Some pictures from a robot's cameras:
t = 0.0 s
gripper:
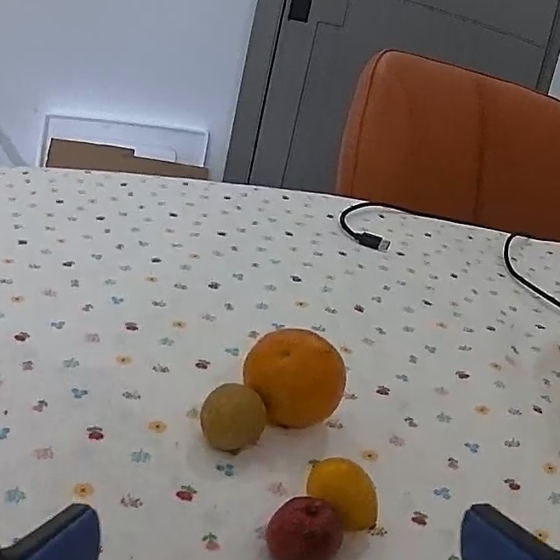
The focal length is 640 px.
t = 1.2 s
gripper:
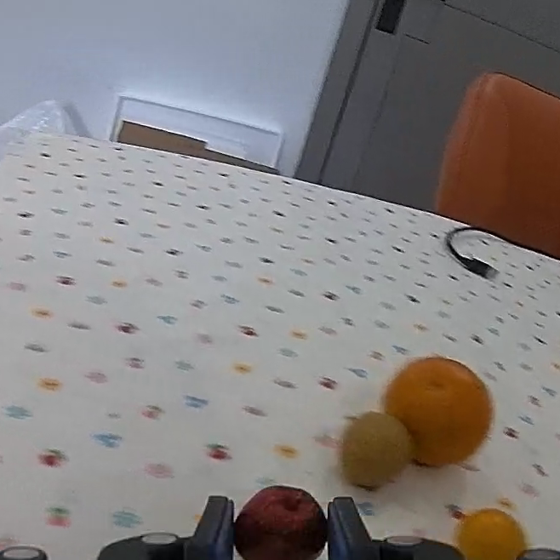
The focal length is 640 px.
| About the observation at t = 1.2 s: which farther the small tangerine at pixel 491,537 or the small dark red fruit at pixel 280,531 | The small tangerine. |
